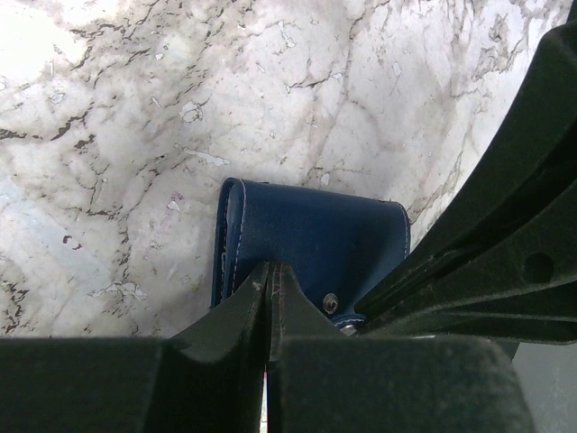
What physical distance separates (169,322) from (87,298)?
0.031 metres

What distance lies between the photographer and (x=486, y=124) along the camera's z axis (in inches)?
11.51

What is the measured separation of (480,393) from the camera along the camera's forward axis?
0.100 ft

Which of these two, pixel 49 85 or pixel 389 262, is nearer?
pixel 49 85

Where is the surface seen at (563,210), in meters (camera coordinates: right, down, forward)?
(0.065, -0.001, 0.092)

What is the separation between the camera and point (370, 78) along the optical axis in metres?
0.207

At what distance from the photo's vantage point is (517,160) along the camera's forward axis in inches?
4.11

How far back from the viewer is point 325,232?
0.168 meters

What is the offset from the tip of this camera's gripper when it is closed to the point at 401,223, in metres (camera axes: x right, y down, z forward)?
(0.062, -0.017, 0.043)

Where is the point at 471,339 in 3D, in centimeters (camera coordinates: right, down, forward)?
(1.6, 1.1, 3.5)

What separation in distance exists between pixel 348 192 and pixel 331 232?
0.133ft

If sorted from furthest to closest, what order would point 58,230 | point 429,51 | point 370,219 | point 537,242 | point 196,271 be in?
point 429,51 → point 370,219 → point 196,271 → point 58,230 → point 537,242

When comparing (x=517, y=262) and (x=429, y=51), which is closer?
(x=517, y=262)

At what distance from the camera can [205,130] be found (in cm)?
15.0

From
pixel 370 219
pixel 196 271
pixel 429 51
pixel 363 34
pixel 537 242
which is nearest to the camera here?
pixel 537 242

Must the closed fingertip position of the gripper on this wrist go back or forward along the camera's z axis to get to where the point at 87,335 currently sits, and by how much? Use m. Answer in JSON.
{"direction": "back", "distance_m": 0.021}

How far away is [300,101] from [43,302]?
0.418 ft

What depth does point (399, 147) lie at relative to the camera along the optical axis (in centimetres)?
22.7

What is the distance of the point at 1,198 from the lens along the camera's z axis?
111 mm

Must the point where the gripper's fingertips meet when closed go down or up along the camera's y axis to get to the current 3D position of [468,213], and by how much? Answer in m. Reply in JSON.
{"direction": "up", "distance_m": 0.021}

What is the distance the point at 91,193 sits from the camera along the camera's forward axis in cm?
12.6

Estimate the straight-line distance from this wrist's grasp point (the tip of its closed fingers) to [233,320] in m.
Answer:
0.062

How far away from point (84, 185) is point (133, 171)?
0.016 meters

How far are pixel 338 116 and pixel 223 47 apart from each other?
67mm

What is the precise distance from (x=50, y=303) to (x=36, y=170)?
0.041 metres

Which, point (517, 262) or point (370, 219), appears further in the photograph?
point (370, 219)

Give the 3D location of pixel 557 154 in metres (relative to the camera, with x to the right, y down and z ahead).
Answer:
(0.066, -0.015, 0.095)
